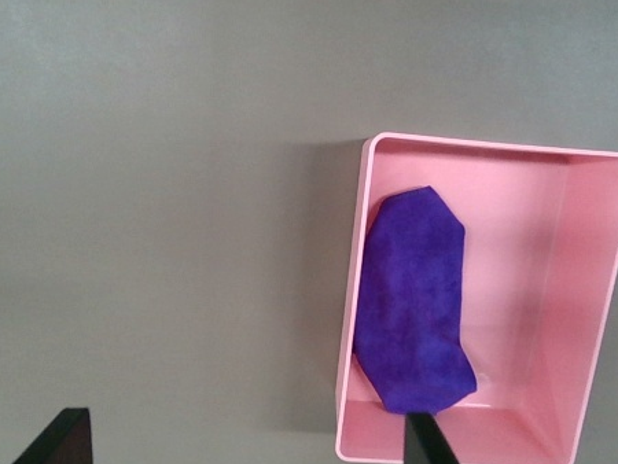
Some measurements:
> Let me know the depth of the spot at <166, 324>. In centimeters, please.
58.8
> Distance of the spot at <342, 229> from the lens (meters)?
0.574
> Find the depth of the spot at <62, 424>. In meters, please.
0.133
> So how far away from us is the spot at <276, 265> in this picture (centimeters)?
57.9
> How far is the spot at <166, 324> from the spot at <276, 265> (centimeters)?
14.1
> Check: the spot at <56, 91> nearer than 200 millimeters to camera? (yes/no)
No
